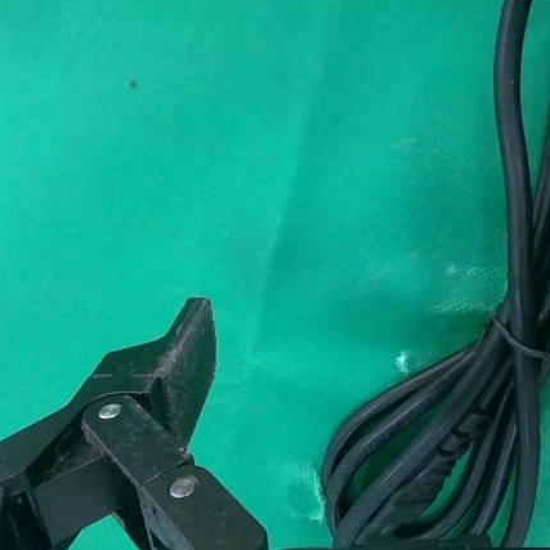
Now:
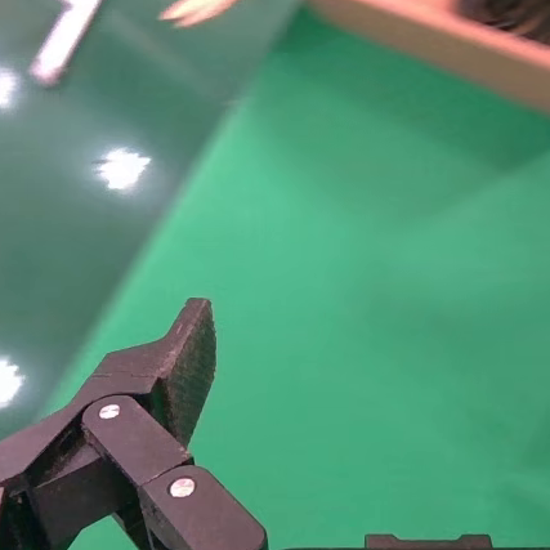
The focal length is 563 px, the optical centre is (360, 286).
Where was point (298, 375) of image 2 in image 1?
[1, 295]
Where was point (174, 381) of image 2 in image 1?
on the gripper
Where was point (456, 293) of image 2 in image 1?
[120, 122]
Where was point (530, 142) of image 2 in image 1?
out of view
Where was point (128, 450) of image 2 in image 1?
on the gripper
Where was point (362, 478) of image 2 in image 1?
hidden
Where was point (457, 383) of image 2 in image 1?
[163, 253]
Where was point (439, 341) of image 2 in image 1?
[125, 201]
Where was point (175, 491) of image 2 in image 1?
on the gripper
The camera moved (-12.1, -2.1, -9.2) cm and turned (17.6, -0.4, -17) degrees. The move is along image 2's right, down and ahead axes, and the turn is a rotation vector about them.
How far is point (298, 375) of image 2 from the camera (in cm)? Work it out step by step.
In image 1: (1, 295)
Lens distortion: small
With the camera's turn undone = (1, 295) rotated by (-17.6, 0.4, 17) degrees = (-14, 361)
Parallax in x = -14 - 298 = -312 px
Pixels from centre = -14 - 360 = -374 px
Depth = (focal length · move right - pixels from centre · move ahead) / parallax = (563 · (-12.1) - (-374) · (-9.2)) / (-312) = (-6812.3 - 3440.8) / (-312) = -10253.1 / (-312) = 32.9 cm
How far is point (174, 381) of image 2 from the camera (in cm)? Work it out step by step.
In image 1: it moves with the camera, so can't triangulate
Depth ≈ 12.3 cm
